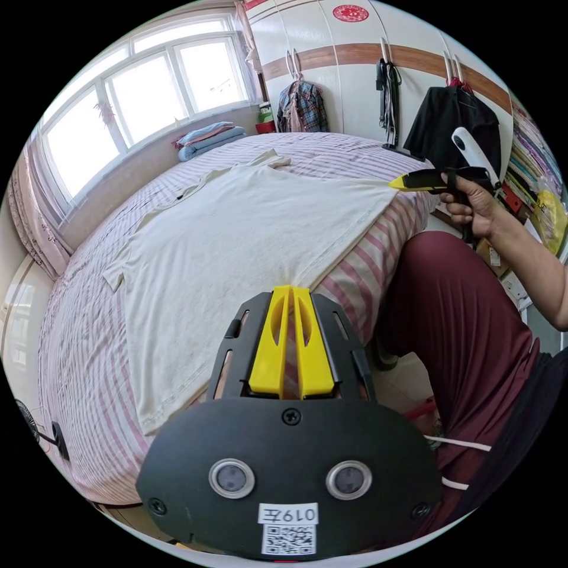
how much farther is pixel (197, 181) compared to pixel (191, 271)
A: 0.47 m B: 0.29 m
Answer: B
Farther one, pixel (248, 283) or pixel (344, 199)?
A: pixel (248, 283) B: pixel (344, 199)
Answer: B
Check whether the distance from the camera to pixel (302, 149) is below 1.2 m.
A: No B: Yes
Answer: B
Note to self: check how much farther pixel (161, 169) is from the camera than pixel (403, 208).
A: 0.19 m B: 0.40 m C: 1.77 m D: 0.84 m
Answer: D
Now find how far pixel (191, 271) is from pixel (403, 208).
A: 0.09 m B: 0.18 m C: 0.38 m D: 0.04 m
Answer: C
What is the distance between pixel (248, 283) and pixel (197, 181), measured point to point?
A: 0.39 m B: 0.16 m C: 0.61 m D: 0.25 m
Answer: C
